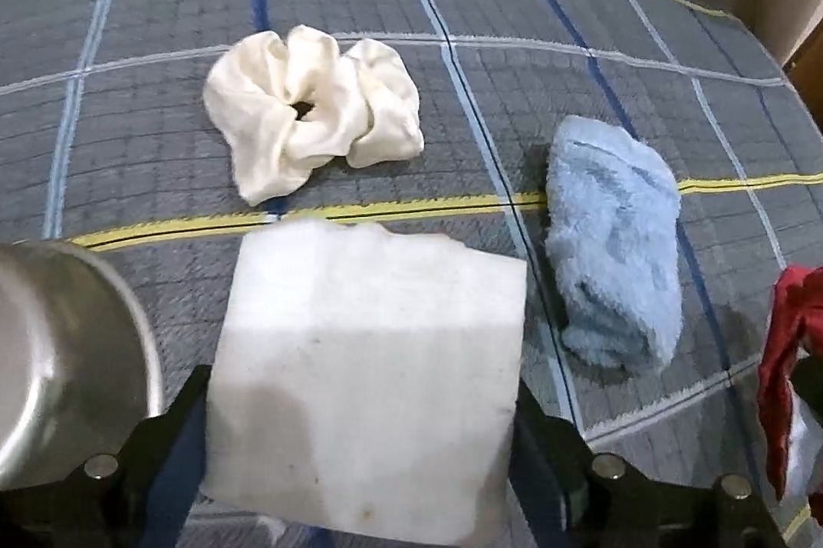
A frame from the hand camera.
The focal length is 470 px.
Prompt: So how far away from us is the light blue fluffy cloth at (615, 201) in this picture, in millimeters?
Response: 180 millimeters

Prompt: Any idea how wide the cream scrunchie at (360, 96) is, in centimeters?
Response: 8.7 centimeters

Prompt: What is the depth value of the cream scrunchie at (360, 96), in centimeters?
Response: 18.0 centimeters

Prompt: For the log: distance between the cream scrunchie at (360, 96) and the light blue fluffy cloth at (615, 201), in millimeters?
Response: 117 millimeters

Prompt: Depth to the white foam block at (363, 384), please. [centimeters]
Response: 9.9 centimeters

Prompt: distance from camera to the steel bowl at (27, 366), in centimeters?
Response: 11.5 centimeters

